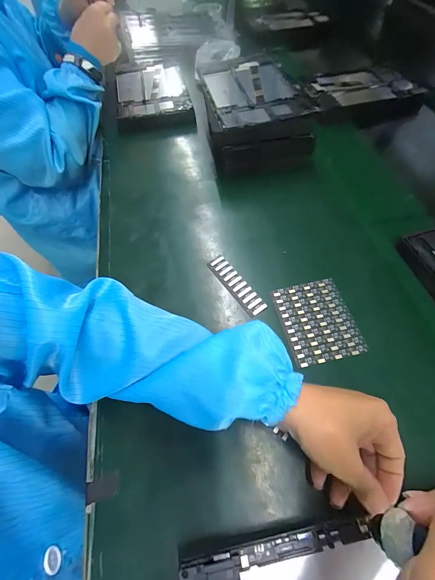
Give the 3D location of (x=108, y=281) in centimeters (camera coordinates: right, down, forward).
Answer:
(-11.3, -0.9, 27.9)

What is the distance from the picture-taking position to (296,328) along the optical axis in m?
0.316

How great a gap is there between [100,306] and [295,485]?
0.800ft

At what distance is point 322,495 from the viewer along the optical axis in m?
0.238

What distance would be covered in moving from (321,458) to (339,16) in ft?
3.760

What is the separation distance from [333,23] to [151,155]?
78.1 cm

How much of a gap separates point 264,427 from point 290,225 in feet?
0.903

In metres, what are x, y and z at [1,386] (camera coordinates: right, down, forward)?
(-0.171, 0.077, 0.213)

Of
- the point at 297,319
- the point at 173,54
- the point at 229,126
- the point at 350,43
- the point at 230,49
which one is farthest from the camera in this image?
the point at 350,43

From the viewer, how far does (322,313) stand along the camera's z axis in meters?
0.324

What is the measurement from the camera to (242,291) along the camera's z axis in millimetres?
341

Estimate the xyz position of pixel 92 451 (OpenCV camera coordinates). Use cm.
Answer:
(-12.2, 15.8, 26.3)

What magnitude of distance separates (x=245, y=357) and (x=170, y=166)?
0.395 metres

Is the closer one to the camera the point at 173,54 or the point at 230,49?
the point at 230,49

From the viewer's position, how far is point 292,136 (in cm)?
41.1

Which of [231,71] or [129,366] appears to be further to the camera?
[231,71]

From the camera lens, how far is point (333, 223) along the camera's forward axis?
39.7 centimetres

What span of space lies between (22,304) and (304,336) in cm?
27.5

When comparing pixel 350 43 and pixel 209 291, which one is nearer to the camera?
pixel 209 291

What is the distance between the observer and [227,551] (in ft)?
0.676

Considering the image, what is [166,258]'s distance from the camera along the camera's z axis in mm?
376

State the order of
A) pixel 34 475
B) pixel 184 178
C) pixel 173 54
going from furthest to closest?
1. pixel 173 54
2. pixel 184 178
3. pixel 34 475

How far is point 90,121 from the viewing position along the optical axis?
19.32 inches
